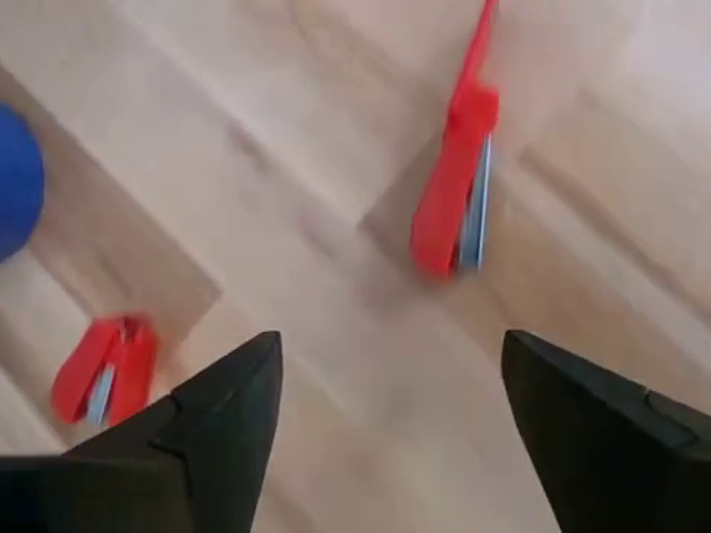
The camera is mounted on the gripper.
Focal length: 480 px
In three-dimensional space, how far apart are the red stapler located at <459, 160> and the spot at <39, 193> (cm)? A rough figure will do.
about 15 cm
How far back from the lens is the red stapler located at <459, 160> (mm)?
about 128 mm
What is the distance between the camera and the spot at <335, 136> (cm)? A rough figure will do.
about 16 cm
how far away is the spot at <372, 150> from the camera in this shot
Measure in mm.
about 154 mm
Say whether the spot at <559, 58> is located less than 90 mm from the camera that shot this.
no
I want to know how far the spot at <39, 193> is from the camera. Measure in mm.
about 173 mm
